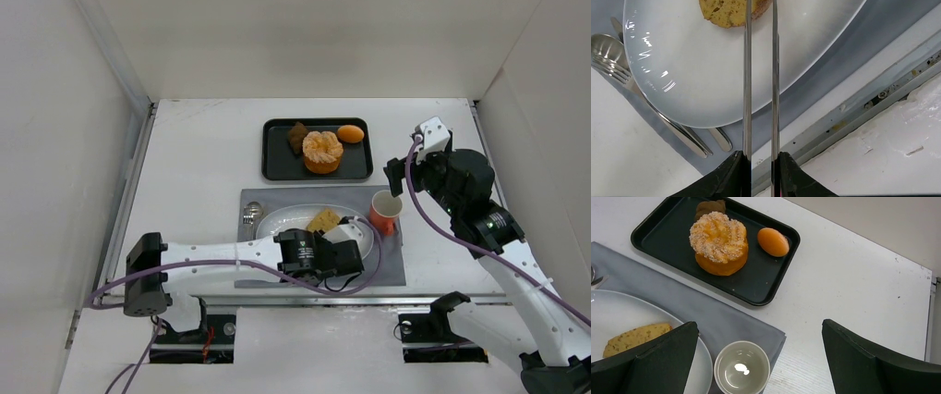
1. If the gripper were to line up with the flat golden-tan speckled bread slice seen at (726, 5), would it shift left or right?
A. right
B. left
B
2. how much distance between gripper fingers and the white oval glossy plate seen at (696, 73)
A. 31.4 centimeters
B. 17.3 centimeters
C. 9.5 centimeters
B
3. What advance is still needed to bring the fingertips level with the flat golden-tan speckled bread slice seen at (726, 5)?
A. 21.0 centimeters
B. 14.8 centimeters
B
